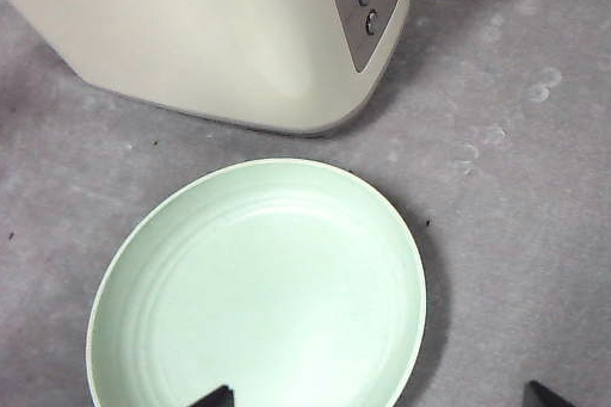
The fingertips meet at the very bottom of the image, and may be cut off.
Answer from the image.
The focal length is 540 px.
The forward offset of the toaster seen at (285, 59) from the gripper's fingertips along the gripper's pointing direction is 22 cm.
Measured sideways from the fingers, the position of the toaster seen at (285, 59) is 5 cm left.
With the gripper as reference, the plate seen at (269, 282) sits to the left.
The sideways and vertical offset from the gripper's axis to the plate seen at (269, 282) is 7 cm left and 6 cm down.
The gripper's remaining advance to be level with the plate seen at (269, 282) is 21 cm.
